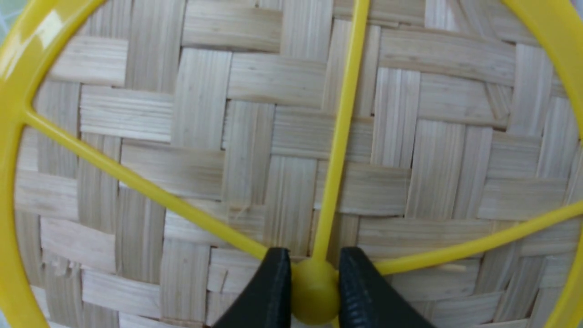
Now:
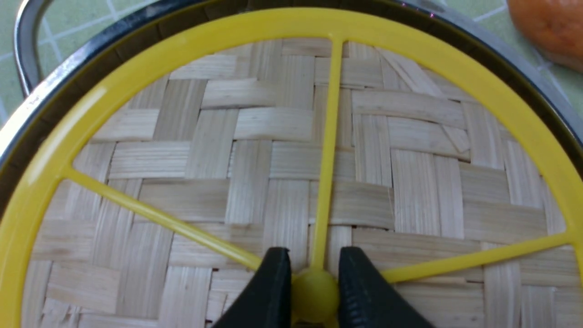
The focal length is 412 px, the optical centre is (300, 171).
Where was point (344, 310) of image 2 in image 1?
on the gripper
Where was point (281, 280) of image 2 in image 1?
on the gripper
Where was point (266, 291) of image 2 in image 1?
on the gripper
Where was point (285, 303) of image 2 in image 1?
on the gripper
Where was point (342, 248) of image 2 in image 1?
on the gripper
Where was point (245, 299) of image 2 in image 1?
on the gripper
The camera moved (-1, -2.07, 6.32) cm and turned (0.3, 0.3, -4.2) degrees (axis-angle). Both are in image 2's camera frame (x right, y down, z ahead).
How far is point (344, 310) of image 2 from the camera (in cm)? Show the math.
Same point in image 1: it moves with the camera, so can't triangulate
Depth ≈ 10.3 cm
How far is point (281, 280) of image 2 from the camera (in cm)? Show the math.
Same point in image 1: it moves with the camera, so can't triangulate
Depth ≈ 9.5 cm
